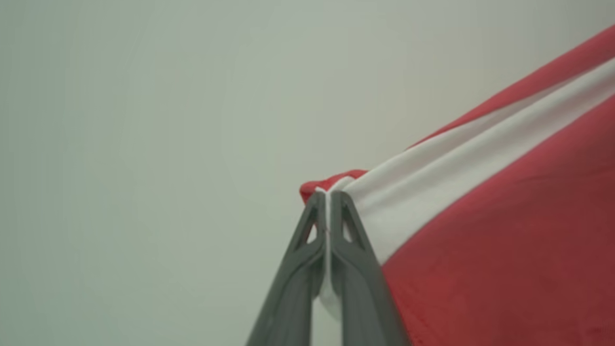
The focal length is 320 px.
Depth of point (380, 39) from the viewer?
17 in
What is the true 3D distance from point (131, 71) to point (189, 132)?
4 in
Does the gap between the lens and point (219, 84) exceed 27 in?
no
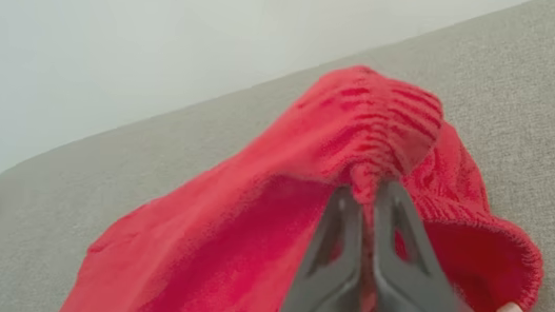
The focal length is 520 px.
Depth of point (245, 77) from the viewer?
29 in
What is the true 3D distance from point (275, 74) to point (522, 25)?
16 in
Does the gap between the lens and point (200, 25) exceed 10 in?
yes
